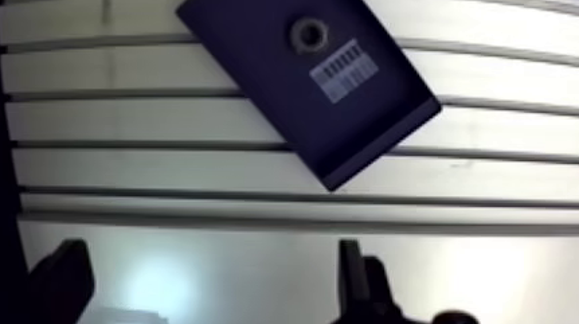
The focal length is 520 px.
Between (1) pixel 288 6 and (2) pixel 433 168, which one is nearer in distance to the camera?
(1) pixel 288 6

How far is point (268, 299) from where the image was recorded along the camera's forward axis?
1.710 feet

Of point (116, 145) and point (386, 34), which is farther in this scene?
point (116, 145)

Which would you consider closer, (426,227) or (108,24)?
(108,24)

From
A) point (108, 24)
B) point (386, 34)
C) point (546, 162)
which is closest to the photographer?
point (386, 34)

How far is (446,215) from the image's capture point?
0.497 metres

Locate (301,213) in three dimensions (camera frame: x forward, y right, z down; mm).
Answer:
(500, 12, 50)

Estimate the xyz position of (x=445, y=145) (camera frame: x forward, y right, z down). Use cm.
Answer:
(47.3, 14.7, -1.6)

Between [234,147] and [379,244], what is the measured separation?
0.169 meters

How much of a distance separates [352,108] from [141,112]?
0.196 m

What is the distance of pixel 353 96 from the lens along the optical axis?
1.487ft

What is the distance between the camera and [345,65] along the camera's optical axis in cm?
44.4

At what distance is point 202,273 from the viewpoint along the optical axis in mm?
513

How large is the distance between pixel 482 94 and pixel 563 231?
0.181 metres

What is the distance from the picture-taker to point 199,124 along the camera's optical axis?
474mm

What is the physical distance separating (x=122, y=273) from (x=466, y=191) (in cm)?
36.3

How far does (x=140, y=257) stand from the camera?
50.9cm

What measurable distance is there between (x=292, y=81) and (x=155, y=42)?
0.131 meters

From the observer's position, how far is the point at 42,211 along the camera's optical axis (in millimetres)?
509

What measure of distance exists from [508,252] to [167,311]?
36.9 cm

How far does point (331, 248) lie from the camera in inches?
19.66

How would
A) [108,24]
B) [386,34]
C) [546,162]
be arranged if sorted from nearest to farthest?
1. [386,34]
2. [108,24]
3. [546,162]

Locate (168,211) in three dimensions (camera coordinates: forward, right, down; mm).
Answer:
(504, -121, 49)
